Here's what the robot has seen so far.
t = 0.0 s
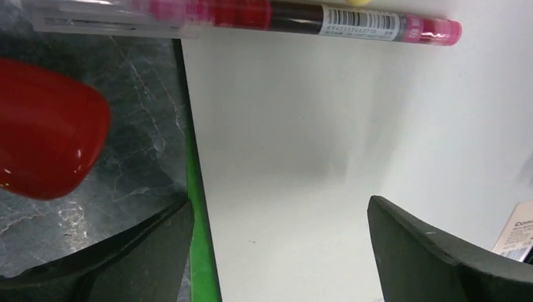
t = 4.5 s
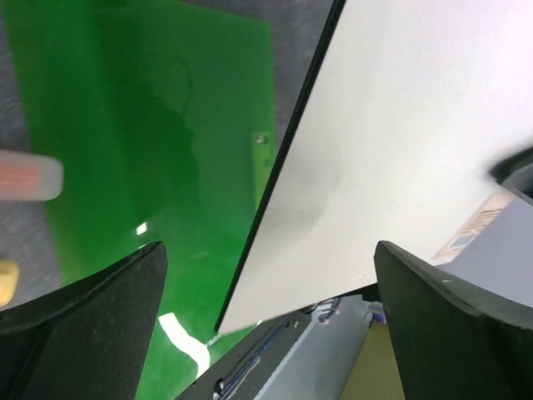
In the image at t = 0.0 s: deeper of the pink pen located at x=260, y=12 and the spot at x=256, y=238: the spot at x=256, y=238
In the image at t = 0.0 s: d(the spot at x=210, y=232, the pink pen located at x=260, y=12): 100 millimeters
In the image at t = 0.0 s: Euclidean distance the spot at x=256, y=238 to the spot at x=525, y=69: 149 millimeters
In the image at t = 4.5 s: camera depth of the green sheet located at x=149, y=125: 258 millimeters
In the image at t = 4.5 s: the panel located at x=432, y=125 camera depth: 154 millimeters
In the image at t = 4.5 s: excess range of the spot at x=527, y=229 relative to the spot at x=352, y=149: 566 millimeters
